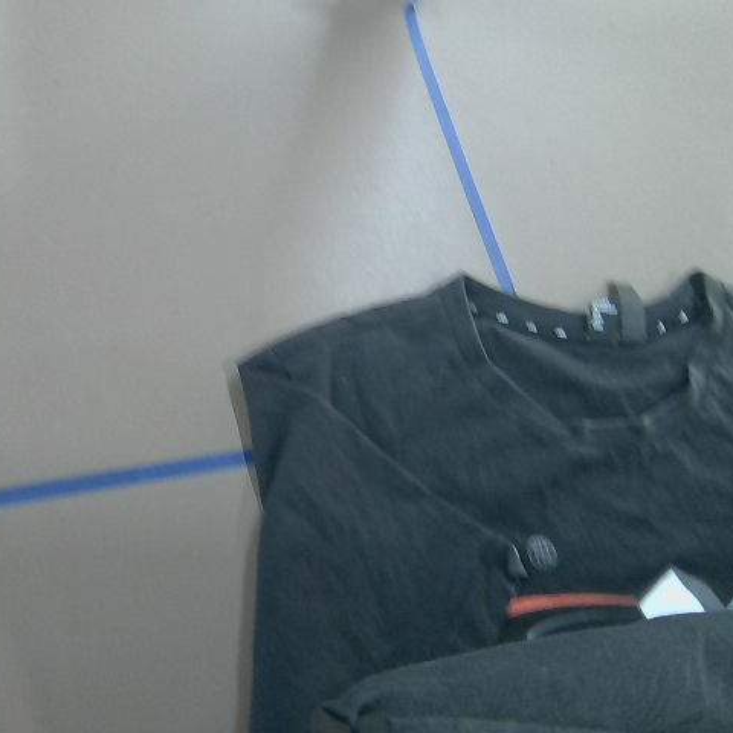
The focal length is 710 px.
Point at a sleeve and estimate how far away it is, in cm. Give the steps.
Position in the image: (381, 579)
Endpoints: (260, 544), (500, 537)
Size in the image = √((500 − 260)² + (544 − 537)²) = 240 px
Actual size ≈ 13.7 cm
Depth = focal length × actual size / size in the image = 710 × 13.7 / 240 = 40.5 cm
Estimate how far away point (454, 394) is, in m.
0.437
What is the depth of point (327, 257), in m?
0.474
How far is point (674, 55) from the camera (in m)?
0.606
